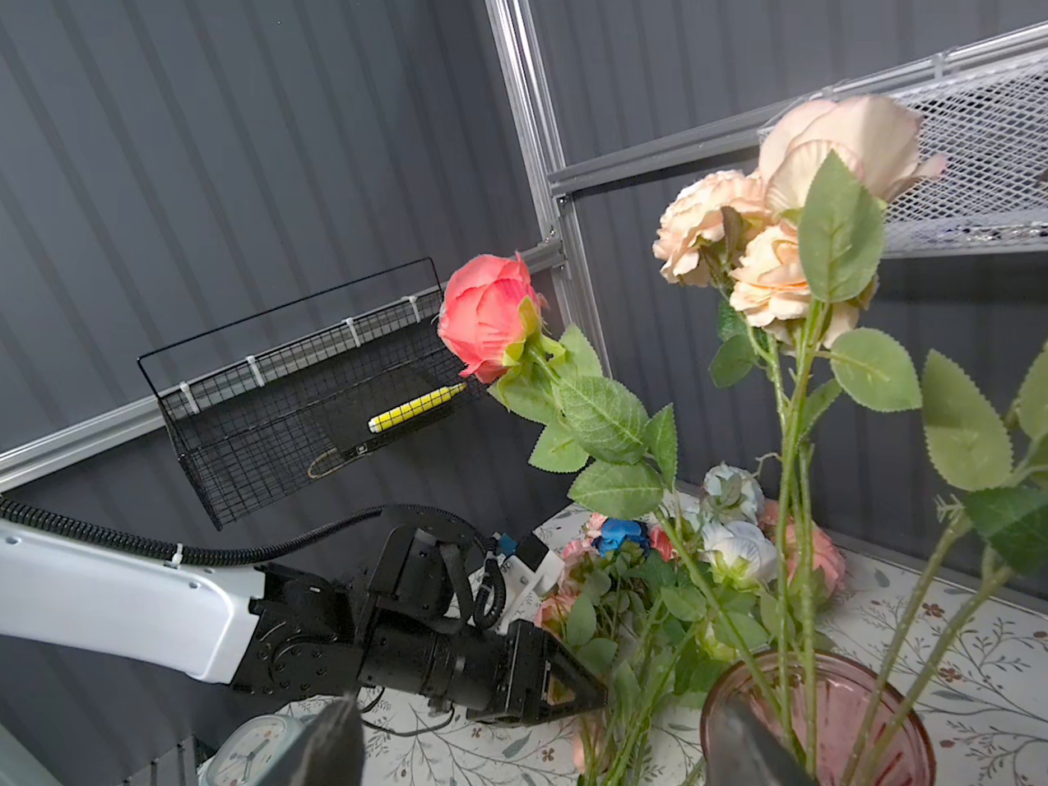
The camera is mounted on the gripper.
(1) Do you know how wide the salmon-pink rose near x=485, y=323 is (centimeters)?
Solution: 6.0 cm
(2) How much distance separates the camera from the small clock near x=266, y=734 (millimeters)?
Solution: 618 mm
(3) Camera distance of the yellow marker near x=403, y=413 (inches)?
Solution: 24.7 in
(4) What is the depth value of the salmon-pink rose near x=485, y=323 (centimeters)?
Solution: 32.2 cm
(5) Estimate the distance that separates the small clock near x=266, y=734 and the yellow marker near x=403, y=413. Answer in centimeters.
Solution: 36.9 cm
